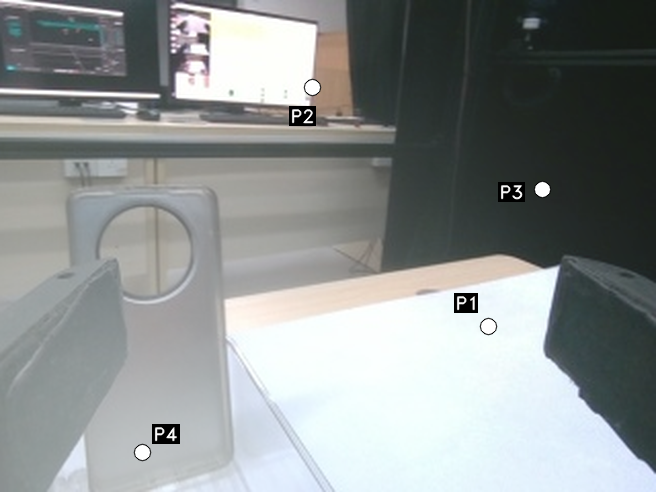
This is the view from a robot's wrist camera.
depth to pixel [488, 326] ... 1.6 feet
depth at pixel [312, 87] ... 6.4 feet
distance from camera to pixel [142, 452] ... 0.8 feet
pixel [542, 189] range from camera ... 4.8 feet
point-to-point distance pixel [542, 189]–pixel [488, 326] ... 3.8 feet
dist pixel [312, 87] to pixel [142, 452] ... 6.2 feet
